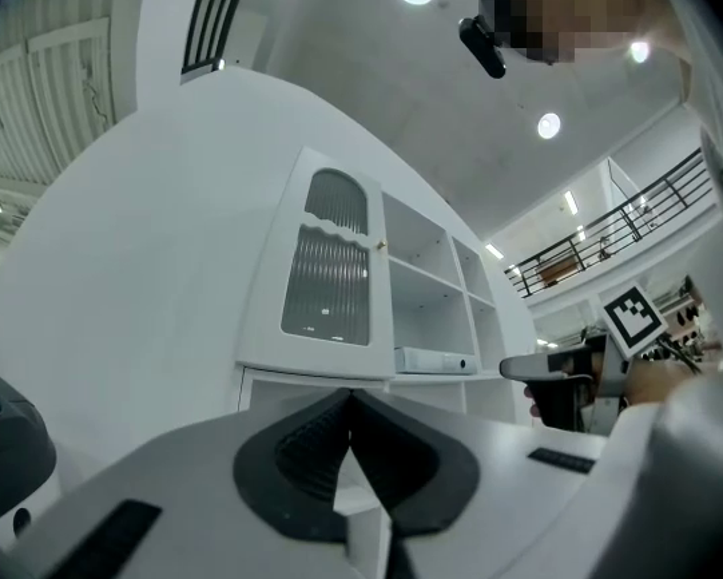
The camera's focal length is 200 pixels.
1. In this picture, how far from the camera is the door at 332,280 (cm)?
41.8
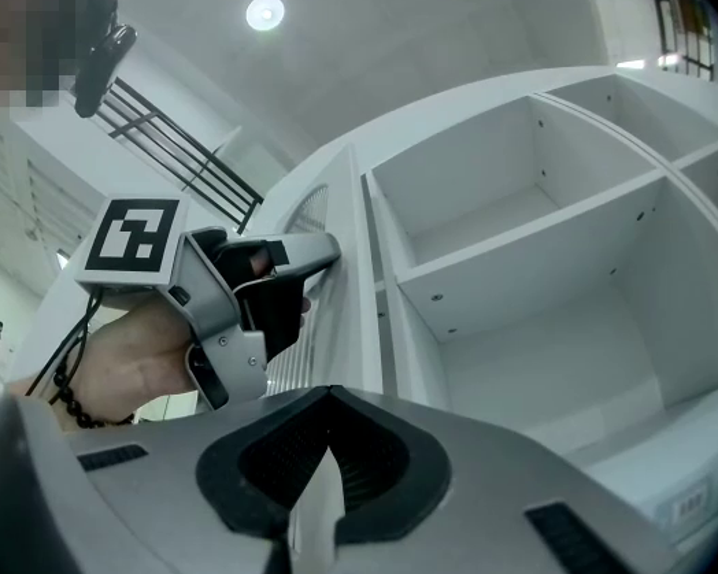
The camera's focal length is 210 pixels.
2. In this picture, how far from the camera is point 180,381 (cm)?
10.2
